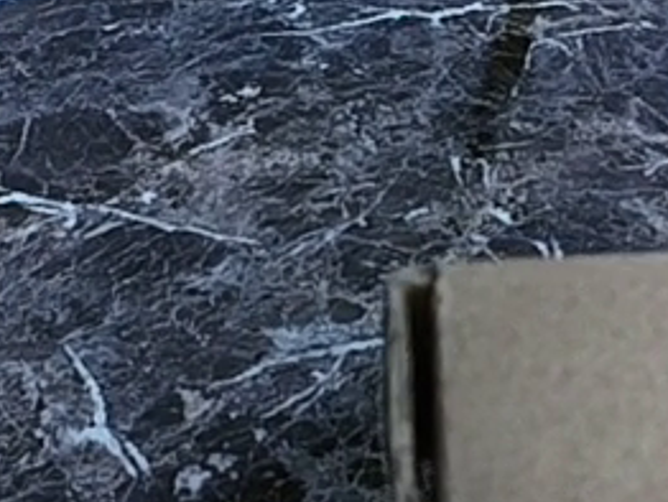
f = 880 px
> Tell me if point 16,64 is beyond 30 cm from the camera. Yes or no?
yes
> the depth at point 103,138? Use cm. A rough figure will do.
46 cm
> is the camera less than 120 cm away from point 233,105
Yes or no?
yes
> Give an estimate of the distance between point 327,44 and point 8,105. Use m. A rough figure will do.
0.21 m
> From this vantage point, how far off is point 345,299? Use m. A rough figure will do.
0.40 m
